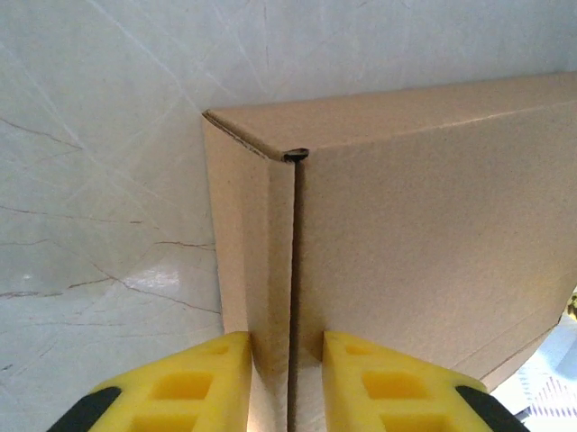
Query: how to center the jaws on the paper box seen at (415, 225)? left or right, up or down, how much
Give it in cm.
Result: right by 3.4, then up by 3.0
